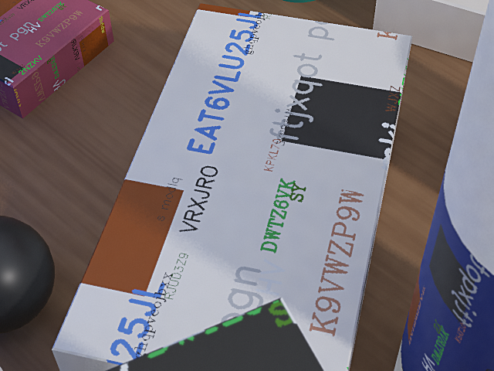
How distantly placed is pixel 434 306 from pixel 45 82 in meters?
0.30

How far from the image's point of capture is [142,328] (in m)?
0.36

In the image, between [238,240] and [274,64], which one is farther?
[274,64]

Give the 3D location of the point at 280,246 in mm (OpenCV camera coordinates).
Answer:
(15, 27, 390)

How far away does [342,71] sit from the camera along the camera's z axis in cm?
45.7

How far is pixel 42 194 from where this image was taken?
1.611 feet

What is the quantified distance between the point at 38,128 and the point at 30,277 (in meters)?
0.14

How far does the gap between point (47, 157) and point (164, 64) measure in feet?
0.32

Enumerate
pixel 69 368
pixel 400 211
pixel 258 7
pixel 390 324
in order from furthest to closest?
pixel 258 7 → pixel 400 211 → pixel 390 324 → pixel 69 368

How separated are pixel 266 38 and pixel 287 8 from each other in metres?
0.12

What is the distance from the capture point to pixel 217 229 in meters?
0.40

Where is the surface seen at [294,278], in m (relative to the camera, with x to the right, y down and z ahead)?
(0.020, 0.040, 0.379)

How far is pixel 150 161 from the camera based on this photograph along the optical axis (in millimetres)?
421

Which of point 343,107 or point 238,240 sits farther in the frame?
point 343,107

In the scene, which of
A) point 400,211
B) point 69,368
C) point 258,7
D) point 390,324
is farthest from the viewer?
point 258,7

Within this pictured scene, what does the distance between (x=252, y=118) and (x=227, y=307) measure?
0.353 feet

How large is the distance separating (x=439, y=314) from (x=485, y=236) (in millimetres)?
59

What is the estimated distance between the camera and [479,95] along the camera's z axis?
0.806 feet

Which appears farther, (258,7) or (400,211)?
(258,7)

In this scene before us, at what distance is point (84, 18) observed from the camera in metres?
0.54

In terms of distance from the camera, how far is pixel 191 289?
0.38 m

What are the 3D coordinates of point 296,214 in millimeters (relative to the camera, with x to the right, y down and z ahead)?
(22, 13, 400)

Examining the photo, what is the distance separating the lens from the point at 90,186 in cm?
49.4
